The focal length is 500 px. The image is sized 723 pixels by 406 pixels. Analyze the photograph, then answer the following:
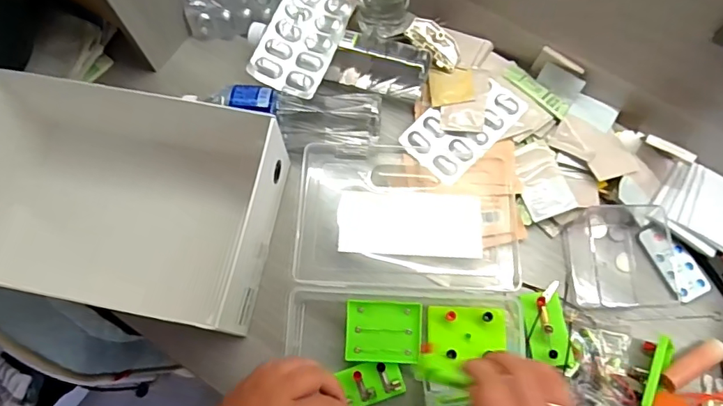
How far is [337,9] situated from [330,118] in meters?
0.130

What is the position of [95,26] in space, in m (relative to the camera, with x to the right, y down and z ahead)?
(-0.321, -0.213, 0.598)

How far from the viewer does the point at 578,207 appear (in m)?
0.531

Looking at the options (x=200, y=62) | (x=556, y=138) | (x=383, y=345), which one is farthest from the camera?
(x=200, y=62)

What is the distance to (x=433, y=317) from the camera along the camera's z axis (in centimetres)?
50.9

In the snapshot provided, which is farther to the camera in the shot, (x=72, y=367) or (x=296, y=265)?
(x=72, y=367)

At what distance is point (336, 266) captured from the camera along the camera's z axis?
0.523 meters

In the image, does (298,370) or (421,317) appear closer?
(298,370)

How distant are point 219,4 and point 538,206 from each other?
43.9 cm

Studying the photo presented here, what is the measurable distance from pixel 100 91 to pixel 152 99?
52mm

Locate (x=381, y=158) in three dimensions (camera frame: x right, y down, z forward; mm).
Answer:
(22, -51, 566)

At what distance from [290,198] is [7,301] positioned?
0.417 meters

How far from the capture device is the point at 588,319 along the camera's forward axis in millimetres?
518

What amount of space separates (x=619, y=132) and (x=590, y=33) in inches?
4.52

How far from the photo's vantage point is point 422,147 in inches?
22.29

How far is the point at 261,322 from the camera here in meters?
0.525

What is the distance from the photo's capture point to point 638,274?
1.756ft

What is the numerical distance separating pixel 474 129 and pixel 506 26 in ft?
0.441

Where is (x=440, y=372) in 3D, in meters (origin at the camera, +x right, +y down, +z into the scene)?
(0.062, 0.133, 0.387)

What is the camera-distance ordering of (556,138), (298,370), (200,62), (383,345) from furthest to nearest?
(200,62) > (556,138) > (383,345) > (298,370)

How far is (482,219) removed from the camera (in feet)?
1.778

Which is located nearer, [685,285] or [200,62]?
[685,285]

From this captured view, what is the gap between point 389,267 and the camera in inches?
20.82
